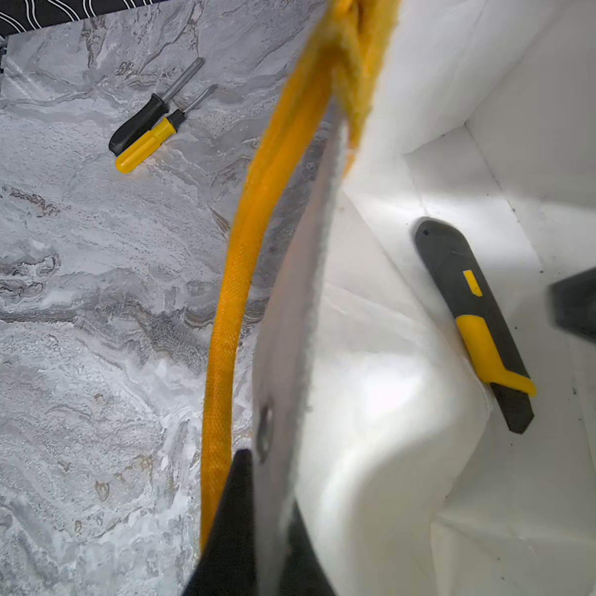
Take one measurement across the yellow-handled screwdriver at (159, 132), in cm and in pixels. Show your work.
Real size ≈ 14.0 cm
Edges: (117, 169), (216, 85)
Size in the image = √((216 - 117)² + (169 - 85)²) = 130 px
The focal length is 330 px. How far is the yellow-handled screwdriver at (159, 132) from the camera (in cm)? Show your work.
Depth = focal length · real size / size in the image = 330 · 14.0 / 130 = 35.5 cm
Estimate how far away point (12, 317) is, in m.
0.36
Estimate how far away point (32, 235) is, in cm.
37.8
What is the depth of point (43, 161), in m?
0.40
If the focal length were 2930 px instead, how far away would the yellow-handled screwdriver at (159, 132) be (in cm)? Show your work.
Depth = focal length · real size / size in the image = 2930 · 14.0 / 130 = 315.5 cm
